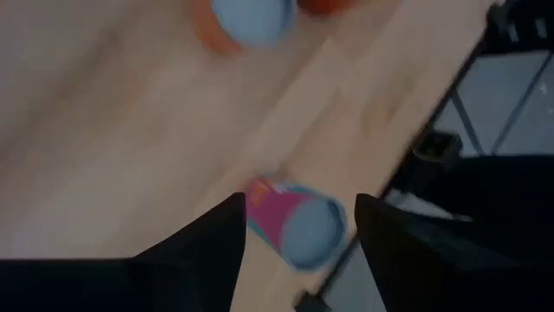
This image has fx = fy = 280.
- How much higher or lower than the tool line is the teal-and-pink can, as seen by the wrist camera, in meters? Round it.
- Down 0.06m.
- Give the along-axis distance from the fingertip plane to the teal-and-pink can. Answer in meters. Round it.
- 0.09m.
